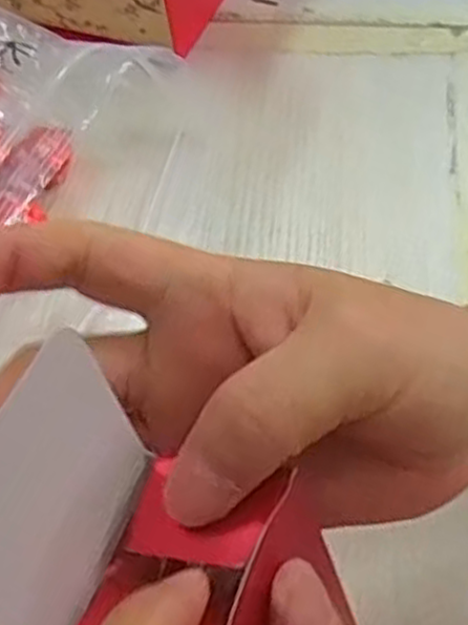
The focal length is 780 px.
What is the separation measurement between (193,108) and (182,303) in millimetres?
251

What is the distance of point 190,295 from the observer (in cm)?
18.0

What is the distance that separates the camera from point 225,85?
418 mm

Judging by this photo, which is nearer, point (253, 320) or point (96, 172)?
point (253, 320)

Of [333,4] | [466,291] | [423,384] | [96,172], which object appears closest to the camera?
[423,384]

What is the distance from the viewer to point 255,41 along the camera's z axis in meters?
0.43

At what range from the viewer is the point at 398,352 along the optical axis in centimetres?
16.8

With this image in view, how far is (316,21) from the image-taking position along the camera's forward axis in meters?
0.44

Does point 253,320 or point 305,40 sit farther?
point 305,40

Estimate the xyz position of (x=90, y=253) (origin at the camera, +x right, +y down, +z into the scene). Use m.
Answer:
(-0.033, -0.014, 0.180)

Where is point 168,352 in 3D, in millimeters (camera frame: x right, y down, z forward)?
(-15, 8, 186)

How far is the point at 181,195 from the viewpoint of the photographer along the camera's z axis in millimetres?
387

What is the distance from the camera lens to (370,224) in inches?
14.58

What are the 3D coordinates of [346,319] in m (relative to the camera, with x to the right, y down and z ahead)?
(0.024, 0.001, 0.167)

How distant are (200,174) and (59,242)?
0.22 meters

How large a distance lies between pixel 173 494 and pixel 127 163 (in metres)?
0.26

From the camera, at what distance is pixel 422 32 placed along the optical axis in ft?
1.40

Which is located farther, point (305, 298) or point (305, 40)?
point (305, 40)

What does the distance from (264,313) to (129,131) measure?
0.832ft

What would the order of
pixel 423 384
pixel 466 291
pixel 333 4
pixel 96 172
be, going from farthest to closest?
pixel 333 4, pixel 96 172, pixel 466 291, pixel 423 384

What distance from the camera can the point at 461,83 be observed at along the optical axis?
40.6cm

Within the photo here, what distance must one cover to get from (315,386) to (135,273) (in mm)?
50
